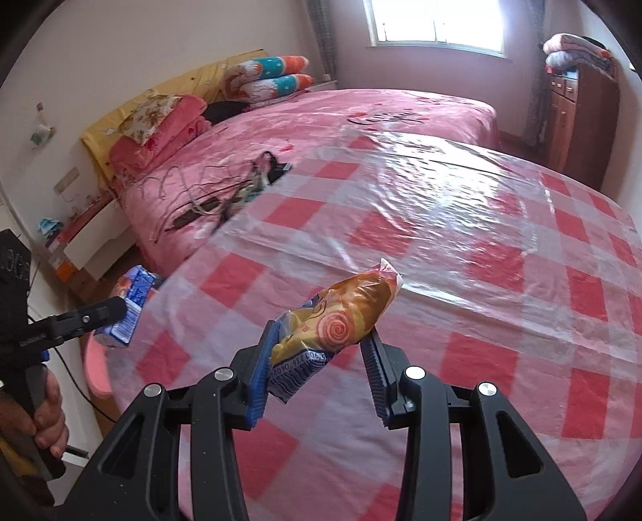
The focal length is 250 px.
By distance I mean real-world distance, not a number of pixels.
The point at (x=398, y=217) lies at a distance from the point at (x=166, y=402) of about 9.7 inches.
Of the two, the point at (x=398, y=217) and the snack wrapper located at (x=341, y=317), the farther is the point at (x=398, y=217).
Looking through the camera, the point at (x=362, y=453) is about 4.4 inches away.
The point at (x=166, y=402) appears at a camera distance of 2.4 inches.
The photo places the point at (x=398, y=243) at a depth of 8.7 inches.
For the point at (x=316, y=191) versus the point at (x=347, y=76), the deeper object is the point at (x=347, y=76).
